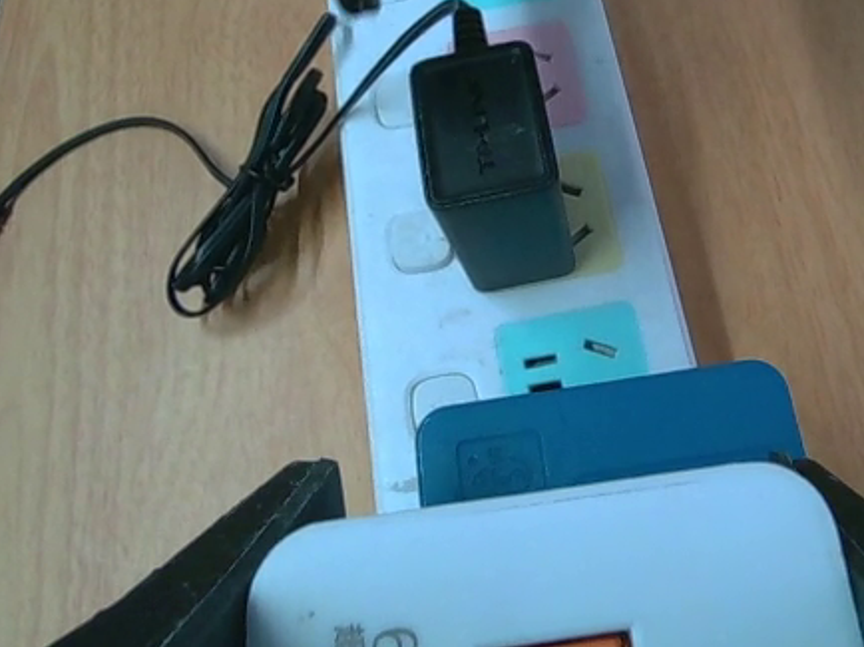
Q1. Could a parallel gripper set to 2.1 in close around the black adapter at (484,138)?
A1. yes

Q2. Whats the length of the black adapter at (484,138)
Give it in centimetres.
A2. 6.3 cm

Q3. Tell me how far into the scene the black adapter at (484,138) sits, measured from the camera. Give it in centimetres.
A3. 15.1 cm

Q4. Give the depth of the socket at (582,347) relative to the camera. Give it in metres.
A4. 0.184 m

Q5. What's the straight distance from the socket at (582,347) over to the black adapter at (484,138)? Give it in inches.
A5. 2.3 in

